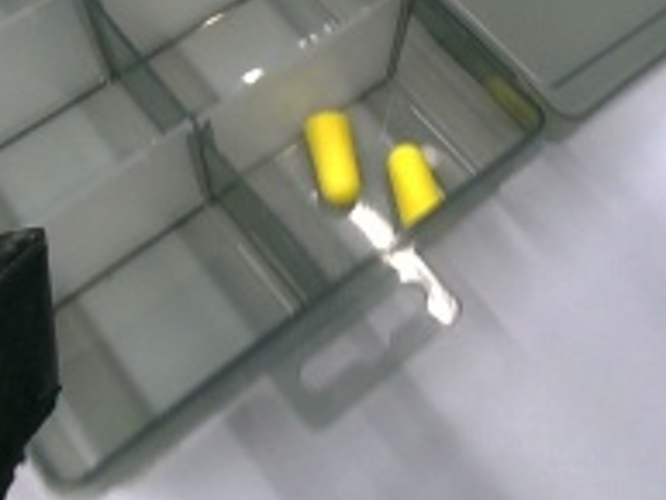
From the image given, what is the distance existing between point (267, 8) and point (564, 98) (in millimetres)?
92

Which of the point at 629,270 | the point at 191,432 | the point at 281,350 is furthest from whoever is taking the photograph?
the point at 629,270

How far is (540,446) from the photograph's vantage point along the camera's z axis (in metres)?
0.189

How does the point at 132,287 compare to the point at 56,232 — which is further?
the point at 132,287

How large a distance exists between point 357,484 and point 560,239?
3.36 inches

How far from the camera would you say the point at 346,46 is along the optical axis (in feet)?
0.602

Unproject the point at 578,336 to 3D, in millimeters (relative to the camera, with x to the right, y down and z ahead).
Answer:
(64, 22, 198)

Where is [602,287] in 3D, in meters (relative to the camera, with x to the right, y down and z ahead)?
(0.073, 0.010, 0.203)

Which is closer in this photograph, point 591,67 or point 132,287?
point 132,287

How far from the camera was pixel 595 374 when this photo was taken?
19.5 centimetres

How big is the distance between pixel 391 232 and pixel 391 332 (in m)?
0.048

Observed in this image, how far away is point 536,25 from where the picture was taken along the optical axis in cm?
22.4

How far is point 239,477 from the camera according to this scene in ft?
0.598

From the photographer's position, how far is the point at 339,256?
0.200 meters

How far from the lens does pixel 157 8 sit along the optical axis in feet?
0.663

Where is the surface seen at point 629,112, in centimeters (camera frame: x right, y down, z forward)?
(8.9, -4.1, 22.1)

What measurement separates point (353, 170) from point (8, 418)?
13.1 cm

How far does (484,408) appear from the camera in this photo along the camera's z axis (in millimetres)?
191

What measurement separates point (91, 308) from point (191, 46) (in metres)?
0.082

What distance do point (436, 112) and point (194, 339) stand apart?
9.3 centimetres

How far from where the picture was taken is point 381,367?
158 millimetres

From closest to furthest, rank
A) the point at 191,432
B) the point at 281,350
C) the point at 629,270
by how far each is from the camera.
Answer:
the point at 281,350 < the point at 191,432 < the point at 629,270

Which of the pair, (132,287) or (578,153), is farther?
(578,153)
